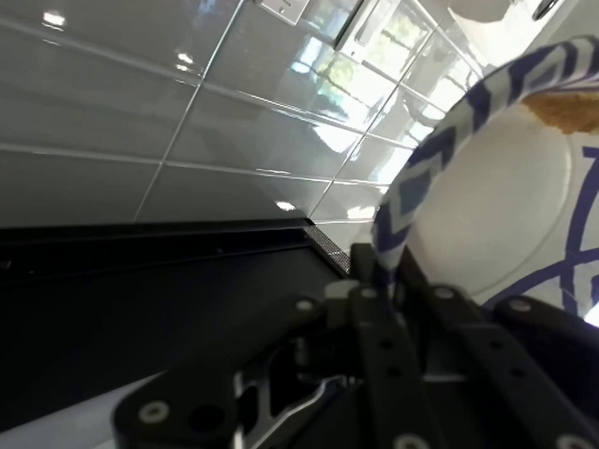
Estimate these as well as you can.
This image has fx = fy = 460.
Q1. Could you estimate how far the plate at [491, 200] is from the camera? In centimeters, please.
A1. 17.2 cm

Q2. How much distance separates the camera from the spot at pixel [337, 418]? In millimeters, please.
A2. 84 mm

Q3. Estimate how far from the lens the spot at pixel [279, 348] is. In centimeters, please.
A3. 10.4 cm

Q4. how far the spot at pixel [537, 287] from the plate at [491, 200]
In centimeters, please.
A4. 4.2 cm

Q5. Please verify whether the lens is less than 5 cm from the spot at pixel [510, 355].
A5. no

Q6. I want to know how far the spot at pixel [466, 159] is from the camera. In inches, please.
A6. 6.4 in

